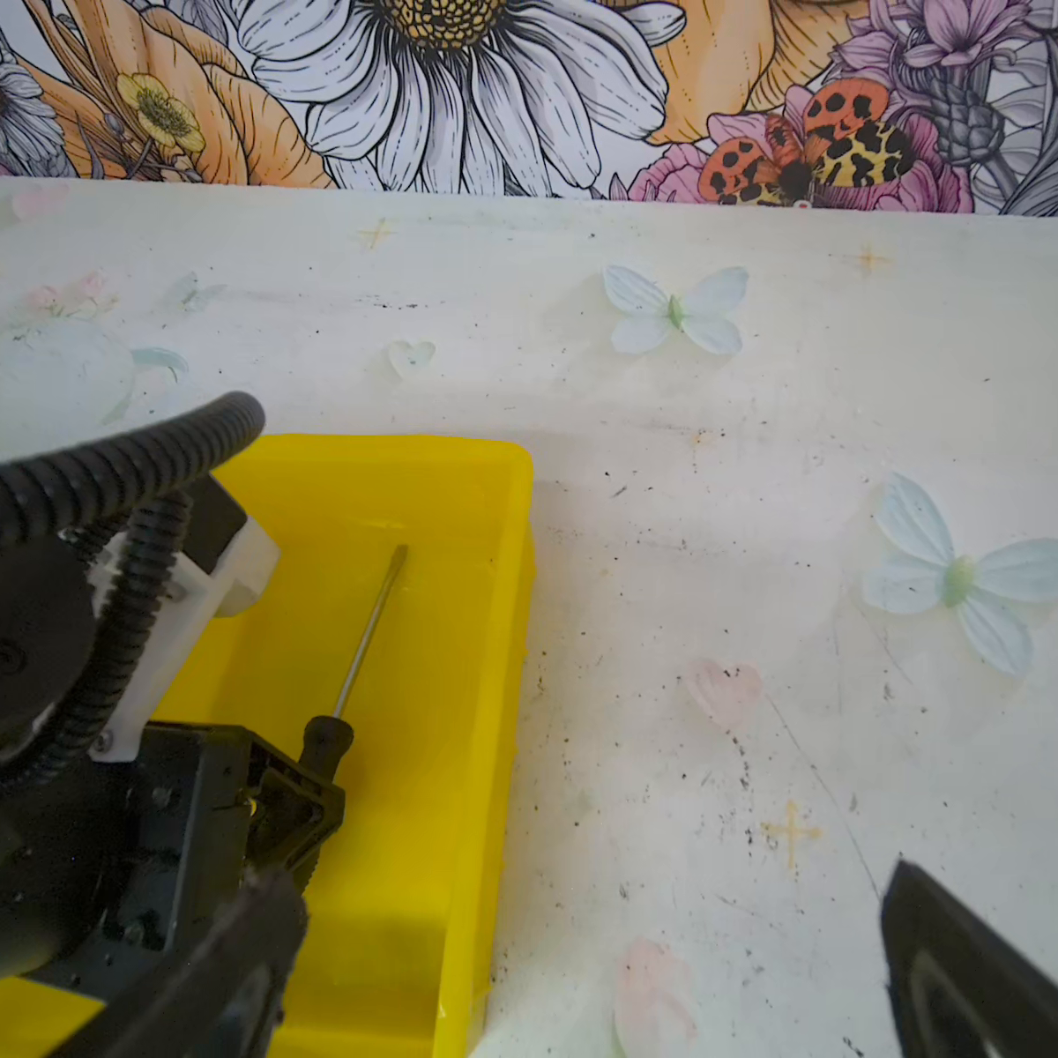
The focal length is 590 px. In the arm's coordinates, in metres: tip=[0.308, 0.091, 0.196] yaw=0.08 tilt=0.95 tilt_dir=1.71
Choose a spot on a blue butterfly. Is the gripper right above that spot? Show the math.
Blue butterfly: at (677, 311)
Where the gripper would land: (617, 887)
Gap right in the image ≈ 0.052 m
Gap up in the image ≈ 0.328 m
Image right, in the arm's axes = (cos(yaw), sin(yaw)) = (cos(0.08), sin(0.08)) = (0.997, 0.080)
Image up, in the arm's axes = (-sin(yaw), cos(yaw)) = (-0.080, 0.997)
Move = gap right × image right + gap up × image up = 0.052 × (0.997, 0.080) + 0.328 × (-0.080, 0.997) = (0.026, 0.331) m
Target = tip + move = (0.308, 0.091) + (0.026, 0.331) = (0.334, 0.422) m
Distance to move = √(0.026² + 0.331²) = 0.332 m
Lined up (within 0.02 m)? 0.332 ≥ 0.02, so no
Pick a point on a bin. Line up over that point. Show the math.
Bin: at (455, 642)
Where the gripper would land: (617, 887)
Gap right in the image ≈ -0.082 m
Gap up in the image ≈ 0.108 m
Image right, in the arm's axes = (cos(yaw), sin(yaw)) = (cos(0.08), sin(0.08)) = (0.997, 0.080)
Image up, in the arm's axes = (-sin(yaw), cos(yaw)) = (-0.080, 0.997)
Move = gap right × image right + gap up × image up = -0.082 × (0.997, 0.080) + 0.108 × (-0.080, 0.997) = (-0.090, 0.101) m
Target = tip + move = (0.308, 0.091) + (-0.090, 0.101) = (0.218, 0.192) m
Distance to move = √((-0.090)² + 0.101²) = 0.135 m
Lined up to begin with (within 0.02 m)? 0.135 ≥ 0.02, so no
